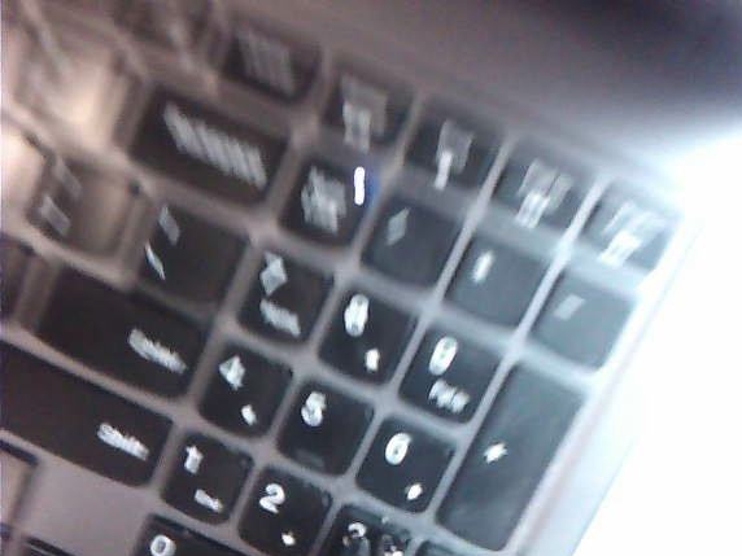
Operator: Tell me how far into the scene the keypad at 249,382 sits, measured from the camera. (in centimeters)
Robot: That's 10.1 centimetres.
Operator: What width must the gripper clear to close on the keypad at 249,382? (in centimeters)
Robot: Around 1.2 centimetres, I'd say.
